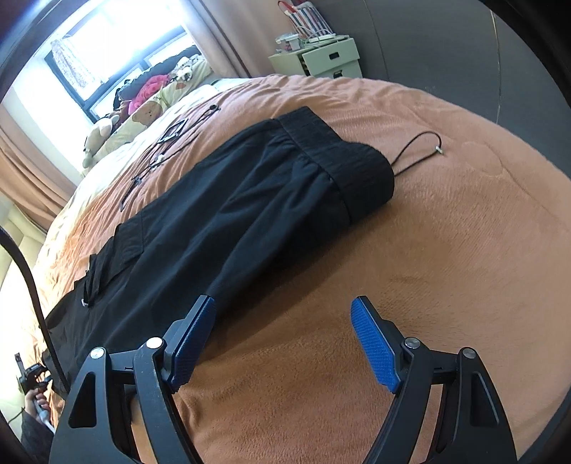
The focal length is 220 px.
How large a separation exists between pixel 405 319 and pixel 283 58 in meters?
1.440

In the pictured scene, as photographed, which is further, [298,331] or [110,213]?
[110,213]

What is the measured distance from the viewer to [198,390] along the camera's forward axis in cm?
13.6

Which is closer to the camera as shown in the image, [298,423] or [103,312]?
[298,423]

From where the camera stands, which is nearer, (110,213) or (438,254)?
(438,254)

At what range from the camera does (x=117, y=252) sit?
0.906 feet

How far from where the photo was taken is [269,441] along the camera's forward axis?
9.9 centimetres

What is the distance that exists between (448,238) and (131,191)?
550 millimetres

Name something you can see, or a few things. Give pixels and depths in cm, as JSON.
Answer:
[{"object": "pants", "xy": [232, 214], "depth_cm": 17.0}, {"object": "nightstand", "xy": [321, 57], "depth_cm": 94.2}, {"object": "drawstring", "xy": [423, 159], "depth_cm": 15.9}, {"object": "waistband", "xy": [343, 157], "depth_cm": 14.3}]

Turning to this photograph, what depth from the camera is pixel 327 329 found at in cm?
12.6

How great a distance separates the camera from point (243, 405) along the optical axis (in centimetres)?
11.9

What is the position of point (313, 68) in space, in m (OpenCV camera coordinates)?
(0.188, -0.965, 0.969)

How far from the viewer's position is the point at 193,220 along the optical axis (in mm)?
217

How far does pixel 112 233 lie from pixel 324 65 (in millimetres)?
1293

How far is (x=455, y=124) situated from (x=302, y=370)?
10.68 inches

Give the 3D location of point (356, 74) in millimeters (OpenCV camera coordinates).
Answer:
(473, -1047, 1055)

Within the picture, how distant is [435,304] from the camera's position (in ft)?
0.340

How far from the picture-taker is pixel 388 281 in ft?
0.410
